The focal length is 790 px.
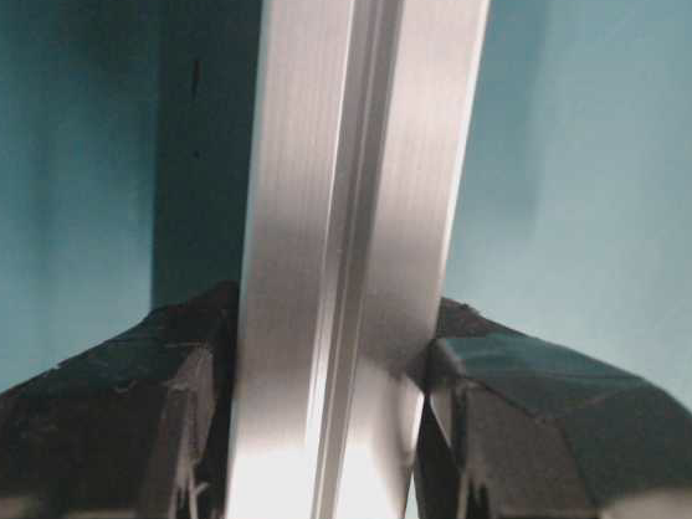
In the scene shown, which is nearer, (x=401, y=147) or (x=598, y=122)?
(x=401, y=147)

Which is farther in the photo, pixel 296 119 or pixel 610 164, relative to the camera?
pixel 610 164

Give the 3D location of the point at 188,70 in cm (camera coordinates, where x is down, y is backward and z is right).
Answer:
(-4.2, -17.5, -3.5)

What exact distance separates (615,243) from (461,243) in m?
0.037

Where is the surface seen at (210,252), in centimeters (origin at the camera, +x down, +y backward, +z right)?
(-0.2, -18.7, -3.2)

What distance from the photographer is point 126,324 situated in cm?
19.2

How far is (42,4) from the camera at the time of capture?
0.170m

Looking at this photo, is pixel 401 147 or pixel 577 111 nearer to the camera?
pixel 401 147

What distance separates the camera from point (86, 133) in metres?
0.178

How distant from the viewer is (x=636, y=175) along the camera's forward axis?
18.6 cm

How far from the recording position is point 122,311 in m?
0.191

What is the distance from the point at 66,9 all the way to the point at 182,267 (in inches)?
2.48

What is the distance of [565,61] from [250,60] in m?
0.070

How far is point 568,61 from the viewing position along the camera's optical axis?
17.7 cm

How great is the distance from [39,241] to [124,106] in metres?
0.039

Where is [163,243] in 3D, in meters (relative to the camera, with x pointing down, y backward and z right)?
(-0.004, -0.186, -0.043)

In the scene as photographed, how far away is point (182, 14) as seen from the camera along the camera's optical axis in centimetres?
17.2

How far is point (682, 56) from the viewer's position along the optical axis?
0.586ft

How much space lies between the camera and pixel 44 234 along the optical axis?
0.185 m

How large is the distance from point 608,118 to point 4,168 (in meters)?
0.139

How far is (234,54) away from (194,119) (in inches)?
0.68
